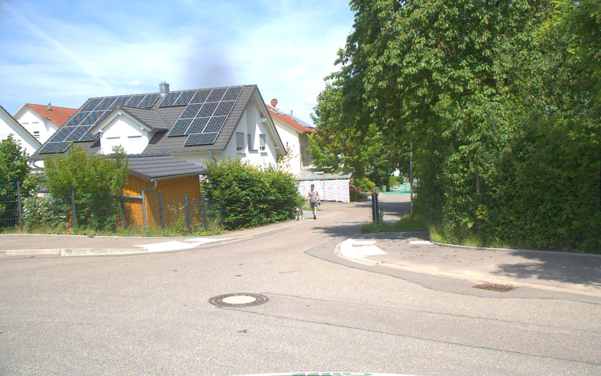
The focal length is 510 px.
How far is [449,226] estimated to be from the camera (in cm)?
1202

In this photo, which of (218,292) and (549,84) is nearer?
(218,292)

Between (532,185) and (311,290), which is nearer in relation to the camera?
(311,290)

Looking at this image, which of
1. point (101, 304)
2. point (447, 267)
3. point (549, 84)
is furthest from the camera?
point (549, 84)

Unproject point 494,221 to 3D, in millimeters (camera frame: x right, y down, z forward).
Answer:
(3938, 715, 10542)

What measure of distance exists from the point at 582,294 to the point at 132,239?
10.1m

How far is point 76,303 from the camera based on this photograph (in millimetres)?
6386

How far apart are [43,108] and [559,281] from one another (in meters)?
63.6

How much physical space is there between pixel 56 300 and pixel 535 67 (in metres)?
10.7

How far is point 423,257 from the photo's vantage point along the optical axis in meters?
9.85

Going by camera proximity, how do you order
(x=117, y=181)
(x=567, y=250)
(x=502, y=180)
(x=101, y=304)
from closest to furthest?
(x=101, y=304) → (x=567, y=250) → (x=502, y=180) → (x=117, y=181)

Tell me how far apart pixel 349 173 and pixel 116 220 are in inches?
1369

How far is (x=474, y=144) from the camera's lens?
1113 cm

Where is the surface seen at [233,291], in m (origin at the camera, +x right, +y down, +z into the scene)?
(-1.01, 1.43, 7.11)

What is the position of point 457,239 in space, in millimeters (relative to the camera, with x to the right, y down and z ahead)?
(3485, 1192, 11567)

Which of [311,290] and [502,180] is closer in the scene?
[311,290]

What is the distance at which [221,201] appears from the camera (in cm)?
1811

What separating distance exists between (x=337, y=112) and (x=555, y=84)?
8.19 m

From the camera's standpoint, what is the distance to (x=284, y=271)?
8719mm

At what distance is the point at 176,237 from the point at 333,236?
192 inches

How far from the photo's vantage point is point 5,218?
540 inches

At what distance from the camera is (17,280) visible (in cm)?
786

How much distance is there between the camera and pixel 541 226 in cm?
959
